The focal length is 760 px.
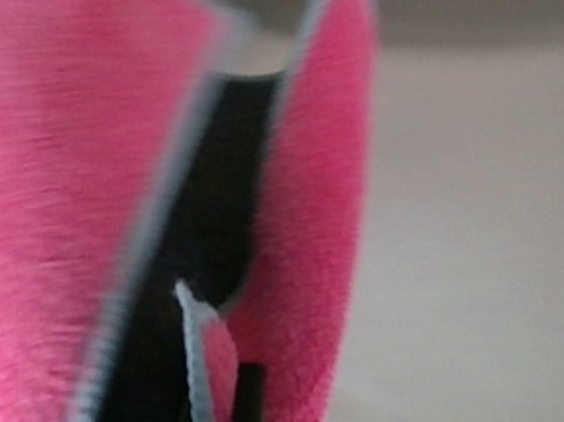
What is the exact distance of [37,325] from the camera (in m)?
0.170

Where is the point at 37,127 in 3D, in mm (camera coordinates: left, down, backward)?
(66, -23, -201)

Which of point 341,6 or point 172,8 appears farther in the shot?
point 341,6

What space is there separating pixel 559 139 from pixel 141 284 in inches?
10.60

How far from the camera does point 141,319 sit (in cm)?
16.8

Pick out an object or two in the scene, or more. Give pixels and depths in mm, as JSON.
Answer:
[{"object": "cloth", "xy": [55, 158], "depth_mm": 195}]

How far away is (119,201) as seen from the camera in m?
0.186

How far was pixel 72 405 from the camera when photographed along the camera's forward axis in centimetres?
15.8

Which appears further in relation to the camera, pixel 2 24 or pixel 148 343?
pixel 2 24

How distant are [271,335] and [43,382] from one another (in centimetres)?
4.9

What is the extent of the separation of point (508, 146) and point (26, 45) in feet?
0.837

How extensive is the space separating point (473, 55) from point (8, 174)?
234mm

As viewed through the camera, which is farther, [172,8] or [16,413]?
[172,8]

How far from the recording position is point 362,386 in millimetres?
573

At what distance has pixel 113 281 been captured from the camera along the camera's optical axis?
0.569 feet

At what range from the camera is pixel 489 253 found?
44.3 centimetres

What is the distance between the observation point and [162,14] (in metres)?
0.230

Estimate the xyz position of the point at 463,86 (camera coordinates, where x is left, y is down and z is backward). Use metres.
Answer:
(-0.089, -0.061, -0.366)
